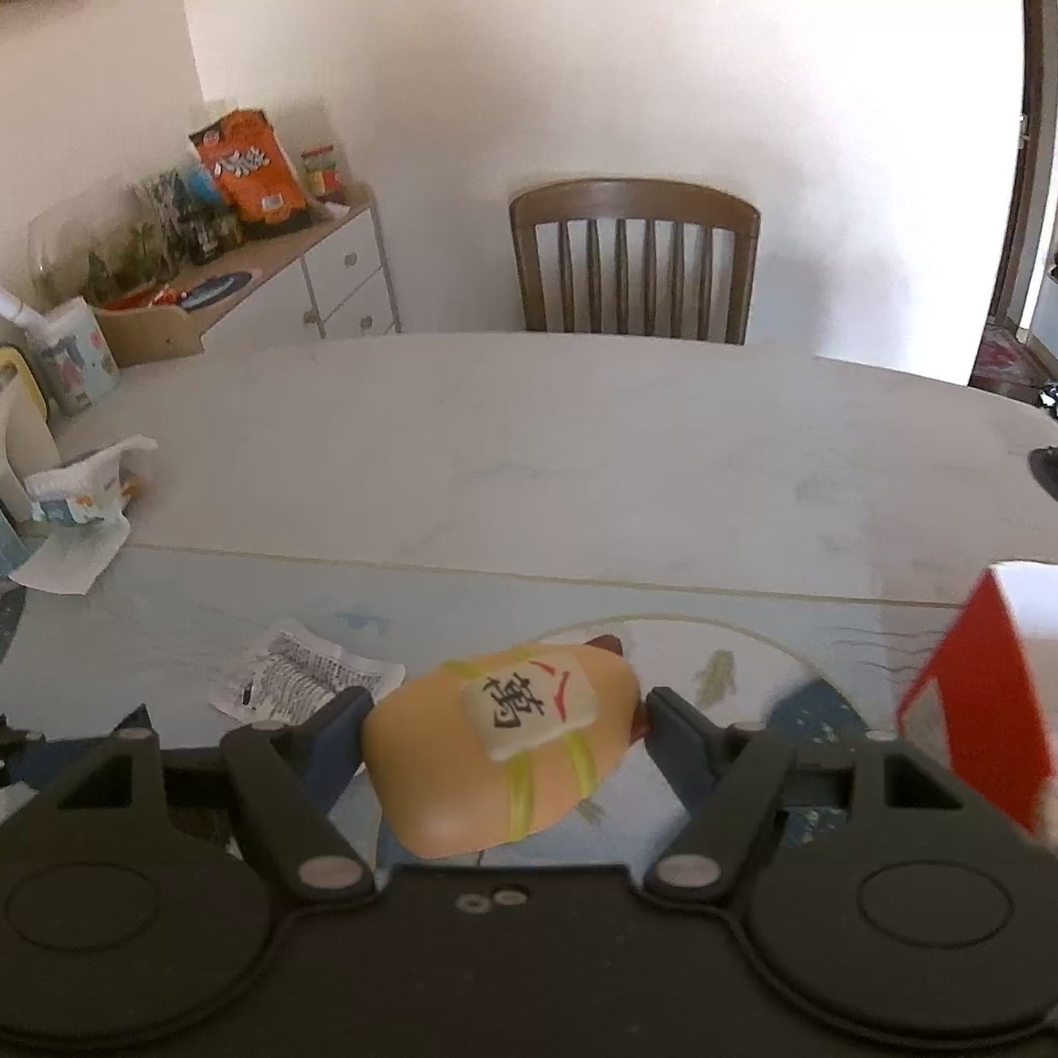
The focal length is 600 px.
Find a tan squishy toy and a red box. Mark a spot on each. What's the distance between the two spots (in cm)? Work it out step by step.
Tan squishy toy: at (501, 754), depth ≈ 11.1 cm
Red box: at (990, 717), depth ≈ 17.3 cm
Gap in the image plane ≈ 18.8 cm
Depth gap = 17.3 - 11.1 = 6.2 cm
Straight-line distance = √(gap in the image plane² + depth gap²) = √(18.8² + 6.2²) = 19.8 cm
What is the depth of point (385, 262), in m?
1.14
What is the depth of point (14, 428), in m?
0.42
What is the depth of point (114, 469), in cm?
38.8
